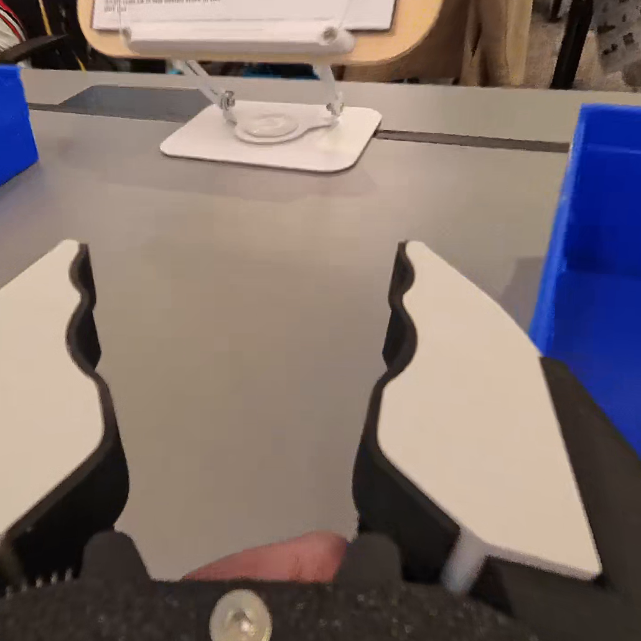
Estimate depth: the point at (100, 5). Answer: 0.426 metres
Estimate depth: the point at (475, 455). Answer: 0.077 metres
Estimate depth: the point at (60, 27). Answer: 1.315 metres
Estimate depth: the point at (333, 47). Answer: 0.383 metres
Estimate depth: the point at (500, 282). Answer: 0.365 metres
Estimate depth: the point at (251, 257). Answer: 0.386 metres
